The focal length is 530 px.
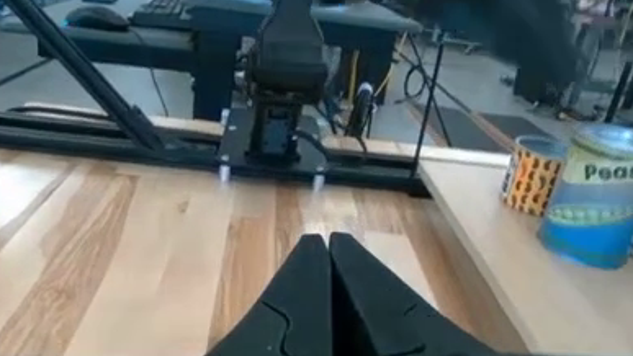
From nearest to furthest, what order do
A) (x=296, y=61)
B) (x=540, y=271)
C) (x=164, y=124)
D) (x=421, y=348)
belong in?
(x=421, y=348) < (x=540, y=271) < (x=296, y=61) < (x=164, y=124)

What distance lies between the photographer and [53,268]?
0.396 m

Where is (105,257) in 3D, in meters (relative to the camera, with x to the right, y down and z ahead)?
(-0.174, 0.065, 0.421)

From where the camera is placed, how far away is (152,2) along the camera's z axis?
44.57 inches

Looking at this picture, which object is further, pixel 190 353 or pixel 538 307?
pixel 538 307

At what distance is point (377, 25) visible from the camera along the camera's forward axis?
1041 millimetres

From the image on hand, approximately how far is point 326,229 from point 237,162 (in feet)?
0.443

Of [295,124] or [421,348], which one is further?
[295,124]

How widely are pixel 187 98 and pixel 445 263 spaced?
691mm

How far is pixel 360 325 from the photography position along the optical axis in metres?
0.072

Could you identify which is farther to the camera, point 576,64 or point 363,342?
point 576,64

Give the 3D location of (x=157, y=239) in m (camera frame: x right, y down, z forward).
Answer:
(-0.141, 0.054, 0.457)

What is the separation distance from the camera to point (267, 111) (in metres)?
0.590

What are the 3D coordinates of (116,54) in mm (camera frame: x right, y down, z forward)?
(-373, -230, 948)

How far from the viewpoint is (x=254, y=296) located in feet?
1.338

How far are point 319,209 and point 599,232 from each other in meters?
0.252

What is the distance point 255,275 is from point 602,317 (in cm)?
24.9

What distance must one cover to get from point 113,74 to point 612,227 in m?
0.850

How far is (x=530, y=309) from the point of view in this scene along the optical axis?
0.374 m

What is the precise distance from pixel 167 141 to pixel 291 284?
563 mm

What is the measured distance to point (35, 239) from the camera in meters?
0.426

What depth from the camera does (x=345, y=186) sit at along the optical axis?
2.045 feet

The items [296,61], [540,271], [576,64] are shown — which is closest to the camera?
[576,64]
